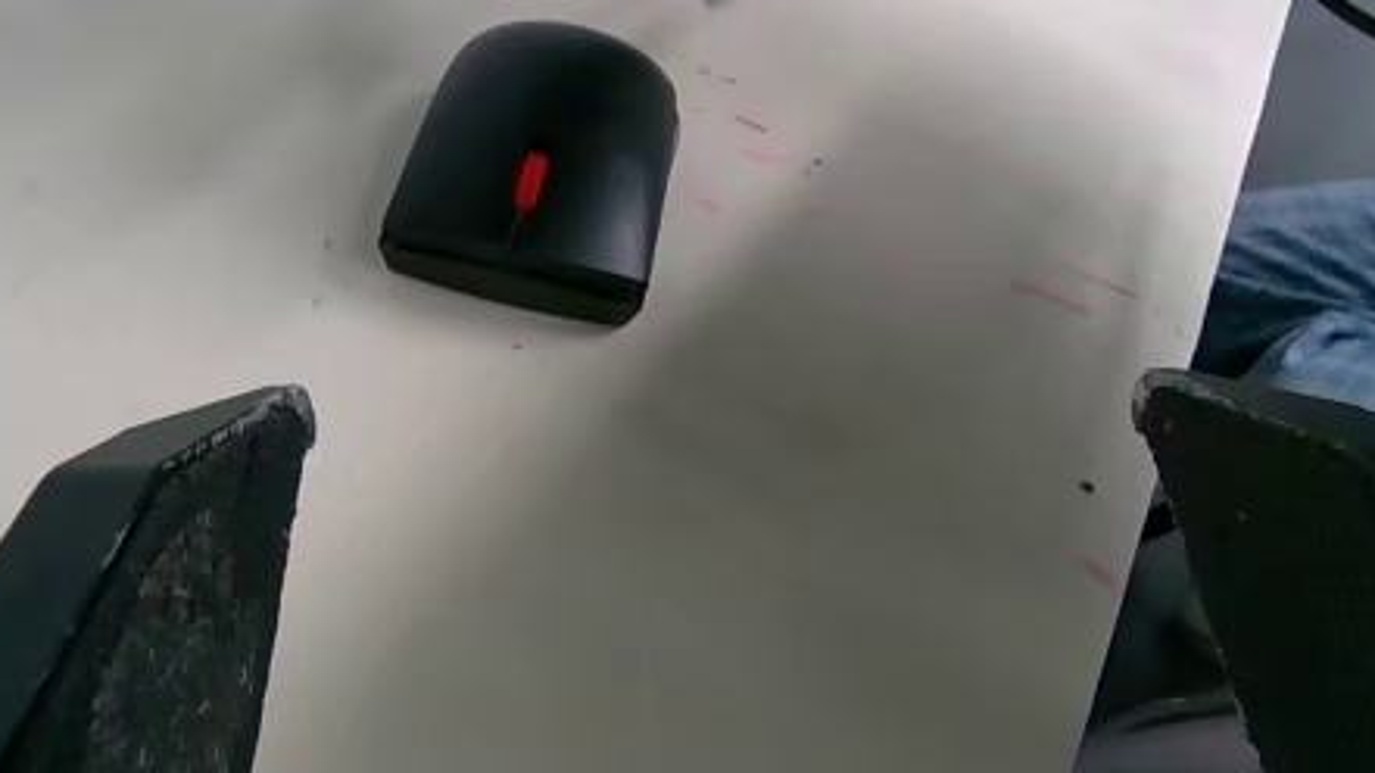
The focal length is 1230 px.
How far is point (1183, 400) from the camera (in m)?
0.098
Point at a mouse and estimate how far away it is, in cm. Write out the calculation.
Position in the image: (531, 191)
Edges: (418, 134), (666, 196)
Size in pixels = √((666 - 418)² + (196 - 134)²) = 256 px
True size ≈ 5.8 cm
Distance from the camera = focal length · true size / size in pixels = 1230 · 5.8 / 256 = 27.9 cm
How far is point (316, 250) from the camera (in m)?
0.262
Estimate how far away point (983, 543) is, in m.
0.231
